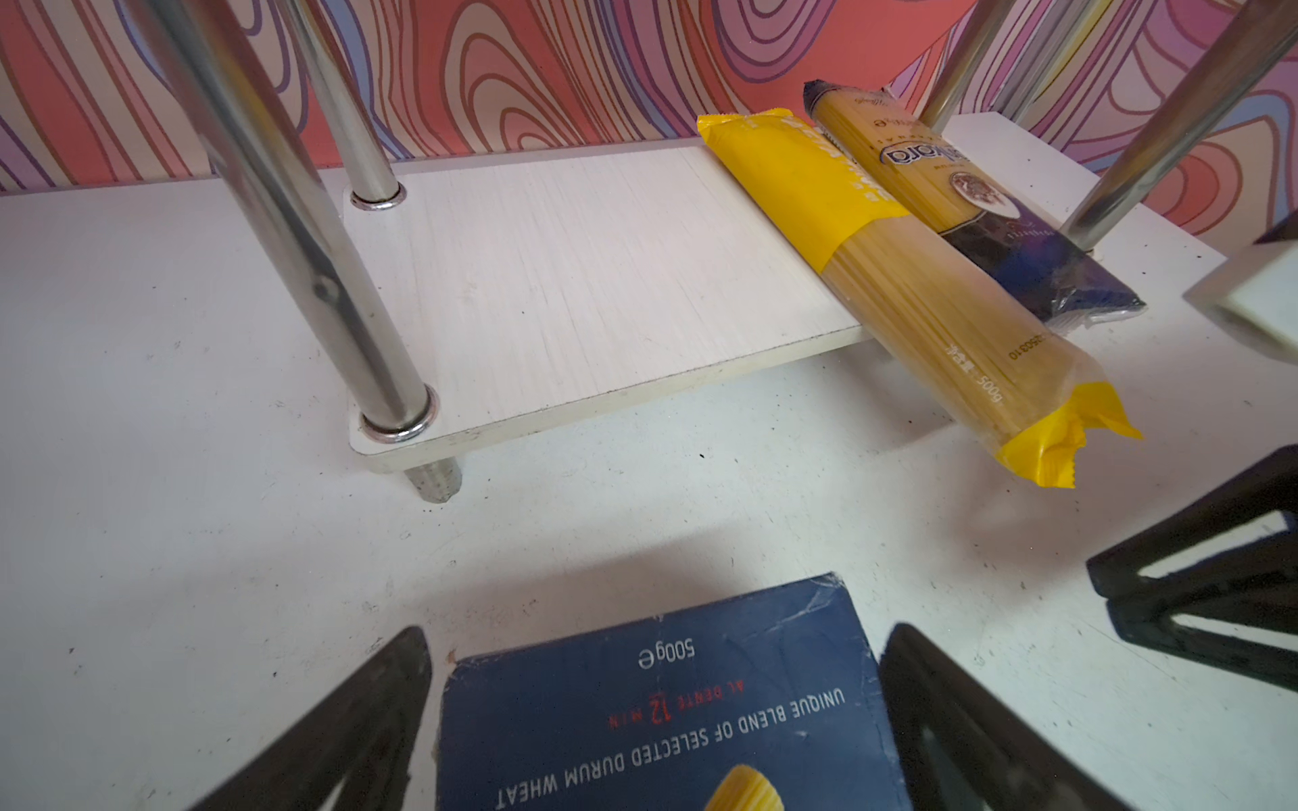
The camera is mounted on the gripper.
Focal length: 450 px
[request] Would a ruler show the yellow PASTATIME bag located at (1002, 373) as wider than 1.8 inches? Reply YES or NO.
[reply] YES
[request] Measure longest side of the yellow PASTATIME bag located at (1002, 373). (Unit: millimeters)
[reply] It measures roughly 285 millimeters.
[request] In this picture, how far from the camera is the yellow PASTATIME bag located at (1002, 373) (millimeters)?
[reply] Looks like 211 millimeters.
